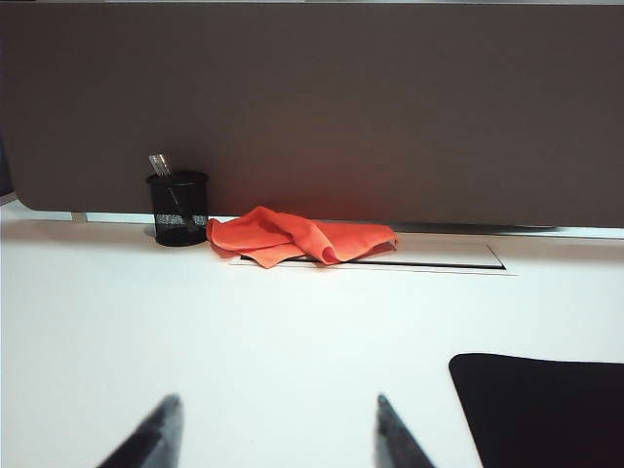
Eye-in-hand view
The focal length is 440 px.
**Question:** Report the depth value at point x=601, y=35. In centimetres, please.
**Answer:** 60.2 cm.

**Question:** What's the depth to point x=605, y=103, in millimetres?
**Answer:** 635 mm.

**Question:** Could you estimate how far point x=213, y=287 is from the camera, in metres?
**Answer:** 0.555 m.

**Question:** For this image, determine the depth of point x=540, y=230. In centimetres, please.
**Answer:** 76.0 cm.

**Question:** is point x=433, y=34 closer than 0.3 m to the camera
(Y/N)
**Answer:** N.

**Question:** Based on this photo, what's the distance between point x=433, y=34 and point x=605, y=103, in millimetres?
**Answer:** 268 mm.

